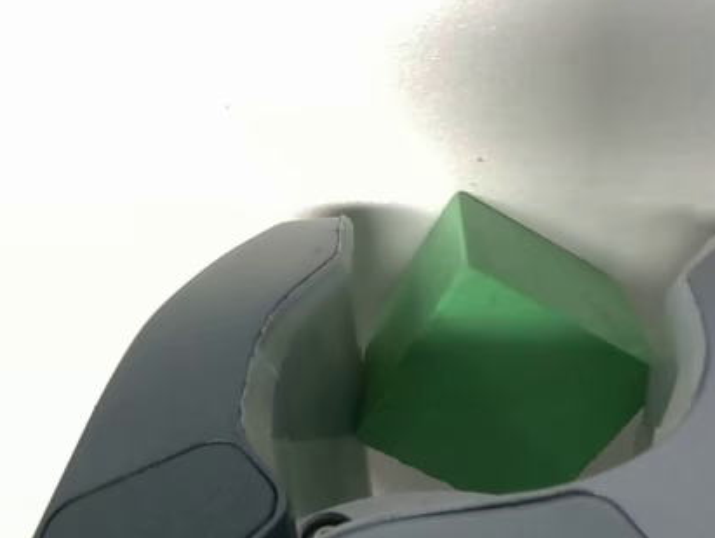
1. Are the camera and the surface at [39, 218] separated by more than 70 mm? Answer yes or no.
Yes.
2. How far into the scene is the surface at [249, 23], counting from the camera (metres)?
0.135 m.
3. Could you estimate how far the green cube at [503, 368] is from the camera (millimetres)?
112 mm.
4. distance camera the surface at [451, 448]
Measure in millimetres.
120 mm.
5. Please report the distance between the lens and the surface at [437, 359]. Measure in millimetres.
113 mm.
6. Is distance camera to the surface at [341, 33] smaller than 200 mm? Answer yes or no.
Yes.
